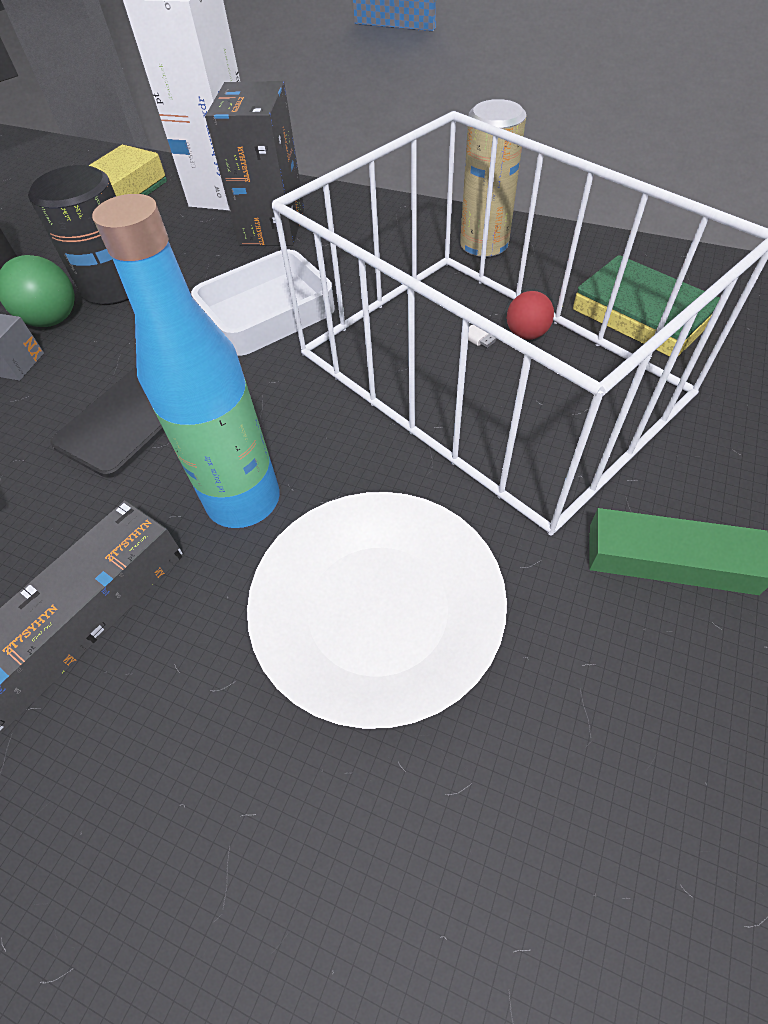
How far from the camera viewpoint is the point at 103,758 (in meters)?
0.36

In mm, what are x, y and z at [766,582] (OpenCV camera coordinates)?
(252, 46, 388)

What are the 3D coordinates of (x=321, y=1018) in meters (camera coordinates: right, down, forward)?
(-0.030, 0.246, 0.287)

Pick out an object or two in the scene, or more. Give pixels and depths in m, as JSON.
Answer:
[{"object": "block", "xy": [679, 551], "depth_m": 0.398}, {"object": "sponge", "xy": [640, 302], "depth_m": 0.546}]

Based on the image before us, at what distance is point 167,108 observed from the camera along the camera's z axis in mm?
639

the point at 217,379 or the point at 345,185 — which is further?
the point at 345,185

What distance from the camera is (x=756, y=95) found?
2179mm

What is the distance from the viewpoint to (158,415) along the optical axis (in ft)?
1.20

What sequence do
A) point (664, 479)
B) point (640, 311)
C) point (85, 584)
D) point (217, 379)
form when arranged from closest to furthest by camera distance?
point (217, 379) → point (85, 584) → point (664, 479) → point (640, 311)

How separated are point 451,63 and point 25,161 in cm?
230.5

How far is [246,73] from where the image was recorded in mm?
2518

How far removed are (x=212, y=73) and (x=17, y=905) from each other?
0.73 meters

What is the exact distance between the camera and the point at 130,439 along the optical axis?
0.50m

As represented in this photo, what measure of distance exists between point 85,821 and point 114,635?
115 mm

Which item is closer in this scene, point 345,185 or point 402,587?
point 402,587

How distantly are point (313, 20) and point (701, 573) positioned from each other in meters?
3.50

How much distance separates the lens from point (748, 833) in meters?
0.32

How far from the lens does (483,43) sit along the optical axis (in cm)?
259.0
